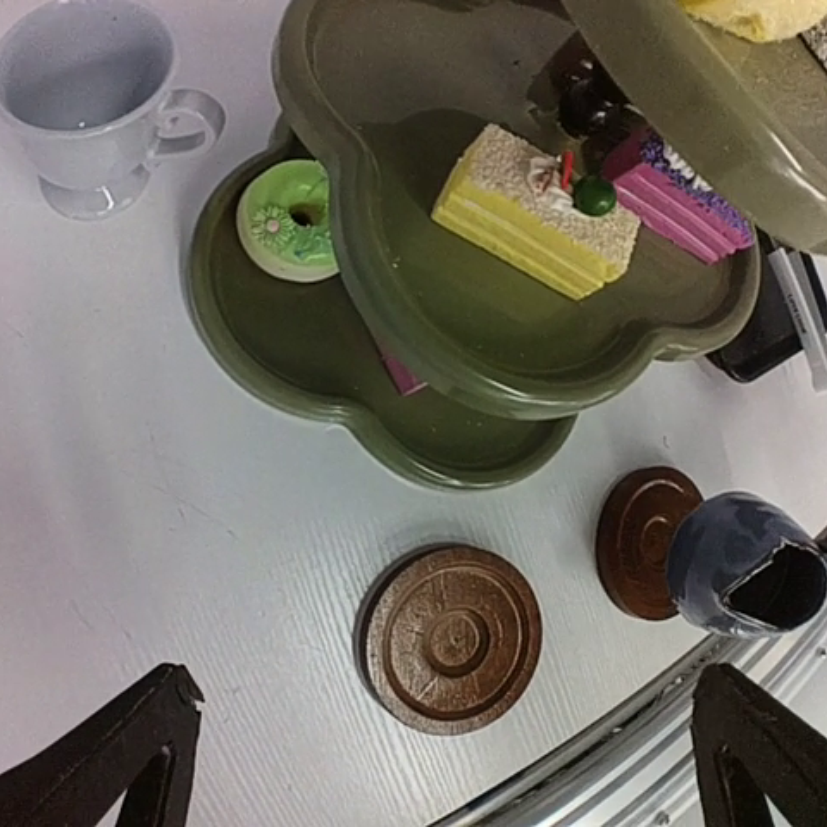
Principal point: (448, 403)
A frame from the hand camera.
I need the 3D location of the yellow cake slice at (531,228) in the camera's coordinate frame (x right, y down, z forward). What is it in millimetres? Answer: [27, -58, 186]
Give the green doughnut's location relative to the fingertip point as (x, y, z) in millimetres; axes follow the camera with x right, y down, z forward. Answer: [-82, -146, 181]
